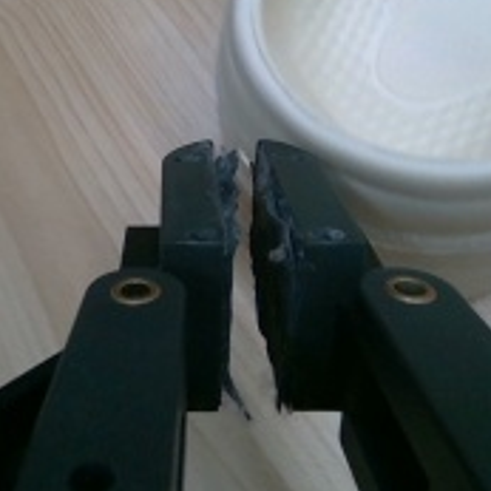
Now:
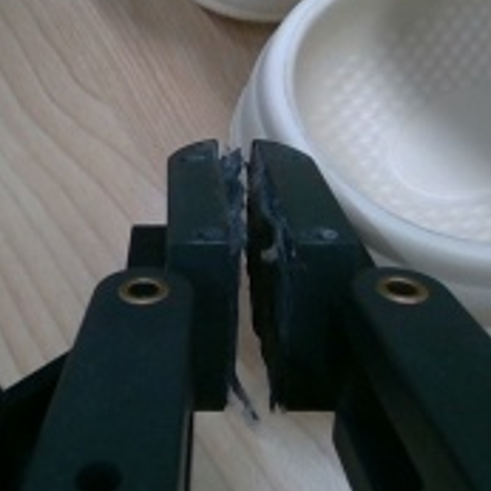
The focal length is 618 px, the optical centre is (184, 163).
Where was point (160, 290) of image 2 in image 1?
on the gripper
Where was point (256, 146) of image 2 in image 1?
on the gripper
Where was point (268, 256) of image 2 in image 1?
on the gripper
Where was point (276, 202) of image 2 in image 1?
on the gripper
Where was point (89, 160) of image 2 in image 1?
out of view
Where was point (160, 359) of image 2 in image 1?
on the gripper
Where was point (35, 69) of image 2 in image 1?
out of view
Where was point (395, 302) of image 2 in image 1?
on the gripper
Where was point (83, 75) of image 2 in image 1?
out of view
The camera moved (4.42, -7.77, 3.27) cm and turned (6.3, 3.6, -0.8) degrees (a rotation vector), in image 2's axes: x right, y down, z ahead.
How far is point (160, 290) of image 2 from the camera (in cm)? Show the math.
Same point in image 1: it moves with the camera, so can't triangulate
Depth by eye ≈ 7.2 cm
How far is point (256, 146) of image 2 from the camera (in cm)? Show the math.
Same point in image 1: it moves with the camera, so can't triangulate
Depth by eye ≈ 10.1 cm
